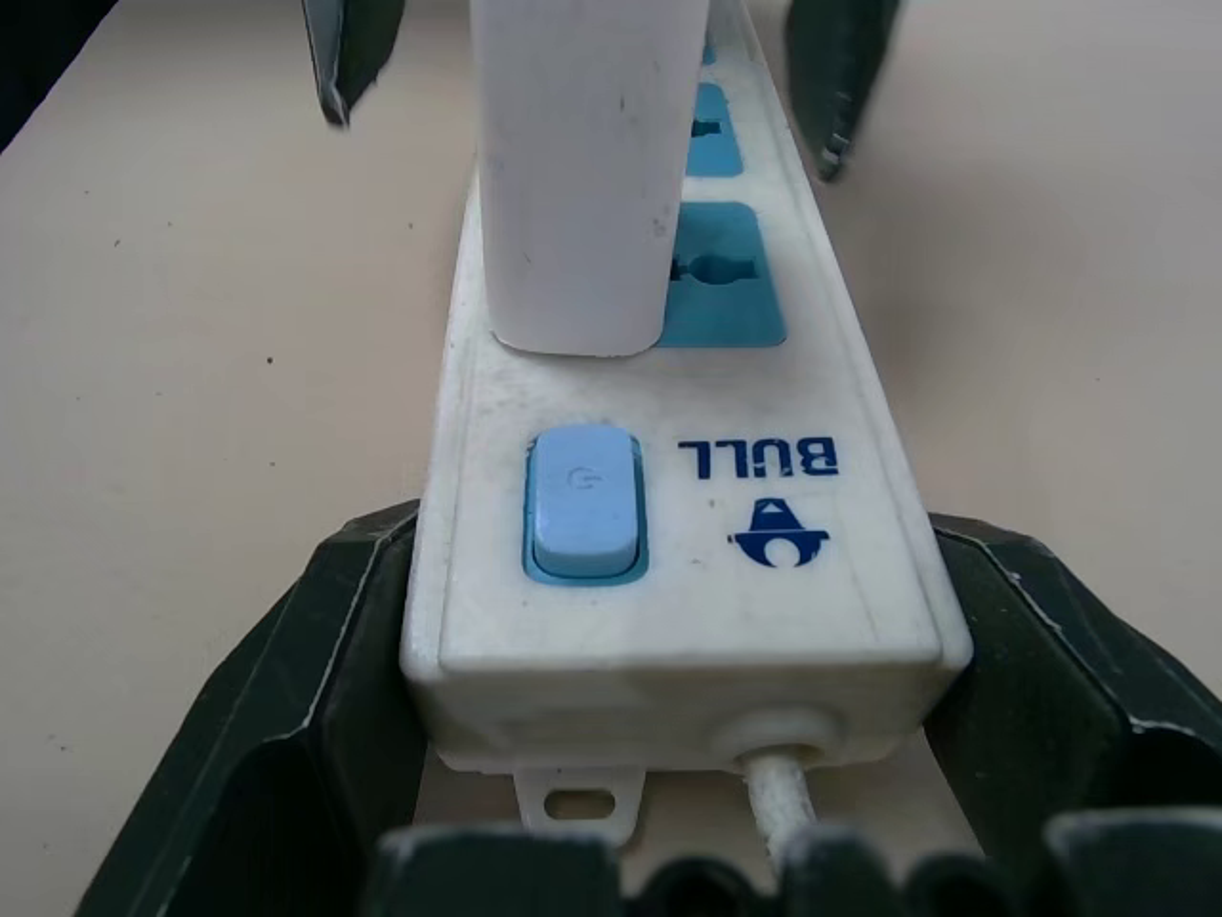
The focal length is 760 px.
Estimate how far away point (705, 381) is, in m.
0.09
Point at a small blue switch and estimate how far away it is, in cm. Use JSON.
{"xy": [583, 516], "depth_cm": 7.7}
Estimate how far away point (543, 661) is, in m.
0.07
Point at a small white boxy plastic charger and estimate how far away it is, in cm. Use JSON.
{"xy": [676, 572], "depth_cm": 7.7}
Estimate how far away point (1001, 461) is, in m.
0.14
